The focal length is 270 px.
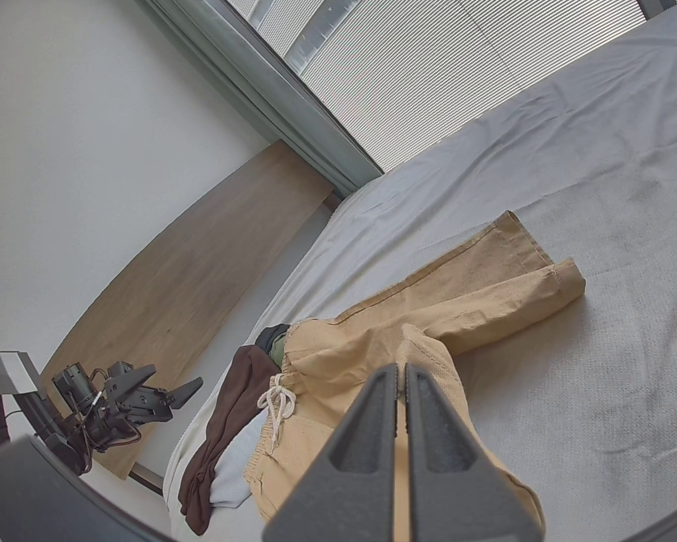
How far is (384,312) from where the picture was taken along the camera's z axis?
17.08 inches

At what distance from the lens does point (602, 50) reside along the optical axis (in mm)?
343

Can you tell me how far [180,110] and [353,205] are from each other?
0.985 m

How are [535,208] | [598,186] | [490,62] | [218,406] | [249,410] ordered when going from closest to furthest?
1. [598,186]
2. [535,208]
3. [249,410]
4. [218,406]
5. [490,62]

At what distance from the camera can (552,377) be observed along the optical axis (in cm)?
16.9

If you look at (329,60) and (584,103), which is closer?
(584,103)

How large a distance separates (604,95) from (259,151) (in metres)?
1.429

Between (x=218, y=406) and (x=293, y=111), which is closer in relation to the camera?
(x=218, y=406)

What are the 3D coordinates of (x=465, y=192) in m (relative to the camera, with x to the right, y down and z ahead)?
(0.246, -0.151, 0.475)

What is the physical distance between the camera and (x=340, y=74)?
40.17 inches

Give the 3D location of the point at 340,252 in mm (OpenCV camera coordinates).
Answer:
(5, -57, 829)

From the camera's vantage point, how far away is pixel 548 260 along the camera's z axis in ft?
0.764

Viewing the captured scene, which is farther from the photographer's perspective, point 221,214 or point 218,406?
point 221,214

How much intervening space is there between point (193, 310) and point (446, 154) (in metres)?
0.995

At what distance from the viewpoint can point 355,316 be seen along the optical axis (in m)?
0.502

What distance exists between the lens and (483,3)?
1.794 ft

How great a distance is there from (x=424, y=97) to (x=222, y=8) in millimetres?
1181

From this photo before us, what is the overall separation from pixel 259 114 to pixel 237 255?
2.354 feet

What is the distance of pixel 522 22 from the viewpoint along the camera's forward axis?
0.528 meters

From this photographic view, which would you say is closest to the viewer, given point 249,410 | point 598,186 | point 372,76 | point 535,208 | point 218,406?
point 598,186

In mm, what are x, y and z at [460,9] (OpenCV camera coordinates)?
(380, -900, 602)

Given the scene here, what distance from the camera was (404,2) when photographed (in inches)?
26.45

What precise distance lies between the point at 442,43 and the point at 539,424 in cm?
112.8
